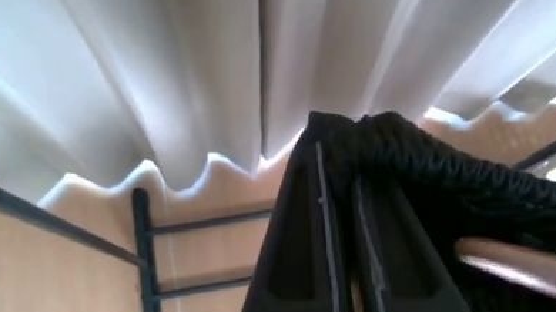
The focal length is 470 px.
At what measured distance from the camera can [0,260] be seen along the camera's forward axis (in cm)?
122.6

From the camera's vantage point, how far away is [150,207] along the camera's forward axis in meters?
1.260

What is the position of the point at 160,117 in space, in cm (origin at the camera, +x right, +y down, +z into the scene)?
(-21.9, -7.1, 88.2)

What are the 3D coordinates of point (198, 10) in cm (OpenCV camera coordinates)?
(-10.8, -19.9, 65.1)

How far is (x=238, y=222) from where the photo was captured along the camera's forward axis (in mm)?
1255

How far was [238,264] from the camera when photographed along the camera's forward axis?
47.93 inches

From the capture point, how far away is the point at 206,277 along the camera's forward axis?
120.4cm

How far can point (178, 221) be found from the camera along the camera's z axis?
1.252 m

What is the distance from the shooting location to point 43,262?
48.25 inches

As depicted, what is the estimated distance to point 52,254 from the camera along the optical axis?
123.3 cm

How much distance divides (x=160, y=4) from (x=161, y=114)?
28.7cm

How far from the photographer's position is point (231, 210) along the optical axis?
4.165ft

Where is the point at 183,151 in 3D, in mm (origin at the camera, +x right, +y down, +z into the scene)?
(-217, -8, 1079)

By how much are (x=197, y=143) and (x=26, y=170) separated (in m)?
0.402
